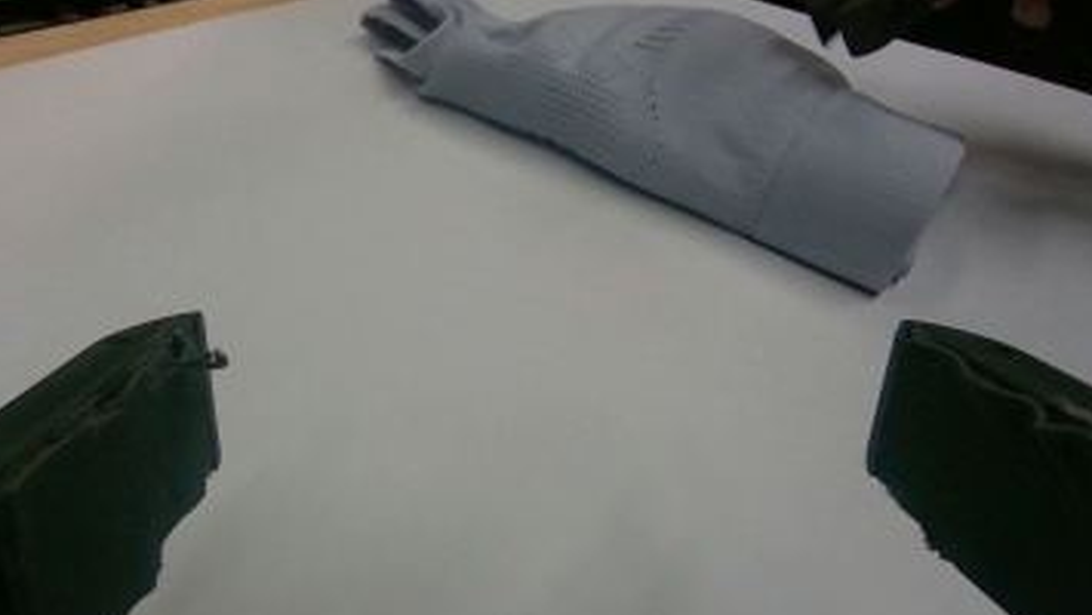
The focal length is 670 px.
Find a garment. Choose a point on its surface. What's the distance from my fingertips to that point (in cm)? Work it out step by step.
Where the fingertips would meet: pixel (537, 361), depth ≈ 11.4 cm
Garment: pixel (690, 118), depth ≈ 29.3 cm
Ahead = object depth − fingertip depth = 29.3 − 11.4 = 17.9 cm
Right of the fingertips ≈ 8.3 cm
Down from the fingertips ≈ -9.5 cm
Distance = √(ahead² + right² + down²) = √(17.9² + 8.3² + (-9.5)²) = 21.9 cm
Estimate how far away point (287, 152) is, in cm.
30.8
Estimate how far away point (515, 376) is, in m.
0.215
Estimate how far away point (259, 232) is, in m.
0.261
